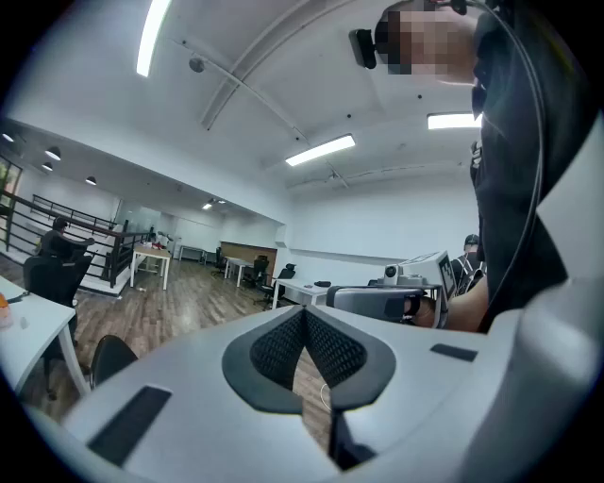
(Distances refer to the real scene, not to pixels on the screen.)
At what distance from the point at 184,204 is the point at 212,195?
4.191 m

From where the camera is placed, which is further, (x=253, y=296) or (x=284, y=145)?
(x=253, y=296)

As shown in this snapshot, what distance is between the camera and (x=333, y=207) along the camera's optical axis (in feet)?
10.960

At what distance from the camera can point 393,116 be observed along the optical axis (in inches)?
58.15

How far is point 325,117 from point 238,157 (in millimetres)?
2062

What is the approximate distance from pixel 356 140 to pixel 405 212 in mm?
1598

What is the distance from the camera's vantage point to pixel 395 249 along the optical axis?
231.5cm

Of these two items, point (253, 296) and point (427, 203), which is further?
point (253, 296)

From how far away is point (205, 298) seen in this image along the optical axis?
2.601 meters

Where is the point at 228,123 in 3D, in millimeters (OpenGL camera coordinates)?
(-1375, 2142, -2080)

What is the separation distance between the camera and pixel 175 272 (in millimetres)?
3645

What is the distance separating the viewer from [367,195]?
112.32 inches

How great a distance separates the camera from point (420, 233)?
6.857 feet

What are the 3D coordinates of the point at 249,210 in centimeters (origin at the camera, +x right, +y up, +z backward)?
(-123.3, 60.7, -321.8)

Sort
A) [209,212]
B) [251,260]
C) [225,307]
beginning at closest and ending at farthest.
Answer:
[225,307] → [251,260] → [209,212]

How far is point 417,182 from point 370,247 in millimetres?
1621

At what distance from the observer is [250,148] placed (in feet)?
9.128
